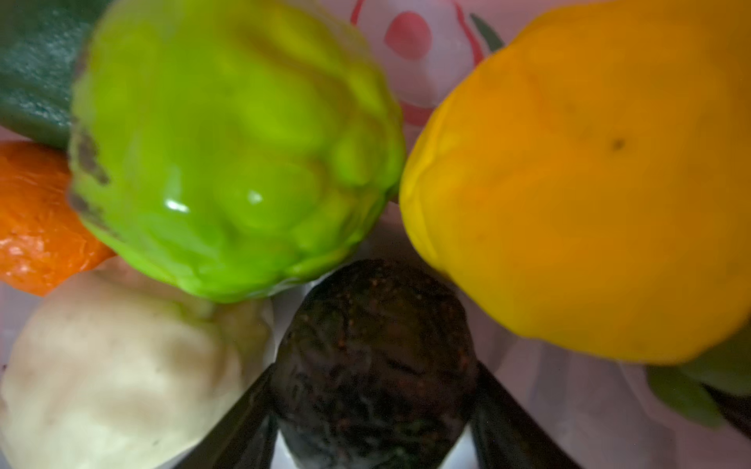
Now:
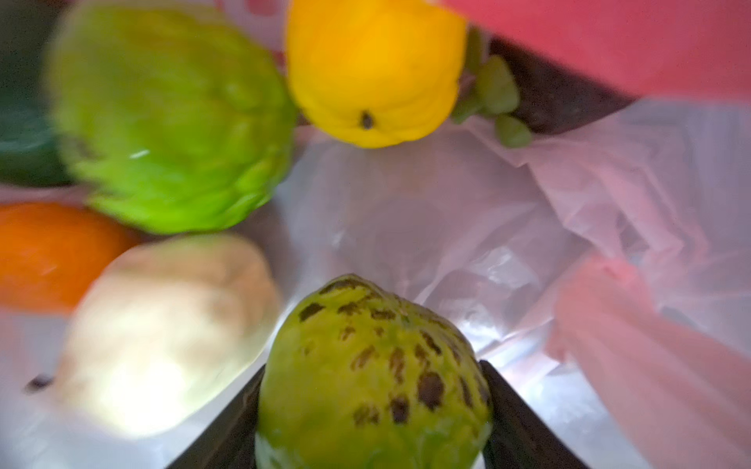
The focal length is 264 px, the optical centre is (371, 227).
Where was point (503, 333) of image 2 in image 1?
out of view
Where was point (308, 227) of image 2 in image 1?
hidden
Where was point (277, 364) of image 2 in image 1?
moved
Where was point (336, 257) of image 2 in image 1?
hidden
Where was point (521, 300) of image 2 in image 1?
out of view
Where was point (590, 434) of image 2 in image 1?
out of view
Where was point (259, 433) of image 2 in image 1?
on the gripper
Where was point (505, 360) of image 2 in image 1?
out of view
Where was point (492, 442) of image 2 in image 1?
on the gripper
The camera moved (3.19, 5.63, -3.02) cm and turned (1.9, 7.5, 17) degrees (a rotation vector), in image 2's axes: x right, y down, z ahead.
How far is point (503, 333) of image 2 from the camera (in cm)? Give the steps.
Same point in image 1: out of view, so can't triangulate
Estimated depth: about 13.9 cm
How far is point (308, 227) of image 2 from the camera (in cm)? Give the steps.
Same point in image 1: hidden, so can't triangulate
Estimated depth: about 14.3 cm
